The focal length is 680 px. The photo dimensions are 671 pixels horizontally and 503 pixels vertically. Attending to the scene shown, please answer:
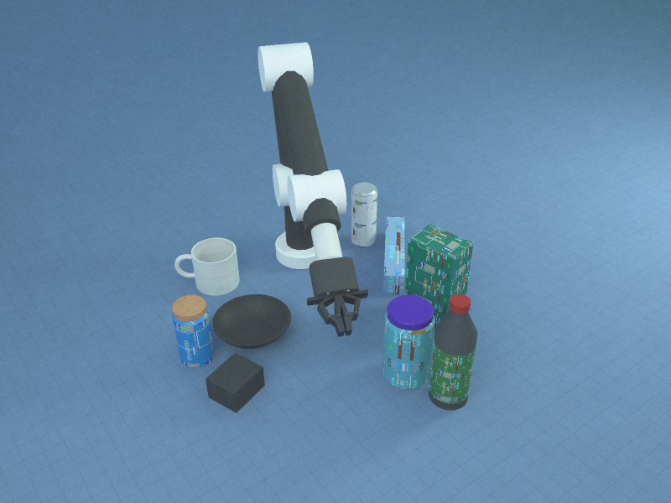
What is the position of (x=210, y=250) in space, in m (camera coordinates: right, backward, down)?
(-0.250, -1.349, -0.003)

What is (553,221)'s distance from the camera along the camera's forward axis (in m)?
1.519

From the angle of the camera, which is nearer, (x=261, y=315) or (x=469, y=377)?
(x=469, y=377)

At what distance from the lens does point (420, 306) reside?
105.9cm

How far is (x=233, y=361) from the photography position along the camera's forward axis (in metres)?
1.103

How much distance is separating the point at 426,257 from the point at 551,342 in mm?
275

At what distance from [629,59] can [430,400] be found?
1.792 meters

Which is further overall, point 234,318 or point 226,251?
point 226,251

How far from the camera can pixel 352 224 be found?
1.421 metres

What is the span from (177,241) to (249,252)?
0.551ft

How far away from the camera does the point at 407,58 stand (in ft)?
7.856

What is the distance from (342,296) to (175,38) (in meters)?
1.844

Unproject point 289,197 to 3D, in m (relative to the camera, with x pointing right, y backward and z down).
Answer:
(-0.083, -1.228, -0.098)

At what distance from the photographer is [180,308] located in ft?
3.604

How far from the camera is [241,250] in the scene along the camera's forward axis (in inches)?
56.61

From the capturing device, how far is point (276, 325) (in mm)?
1230

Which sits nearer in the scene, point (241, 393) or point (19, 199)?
point (241, 393)
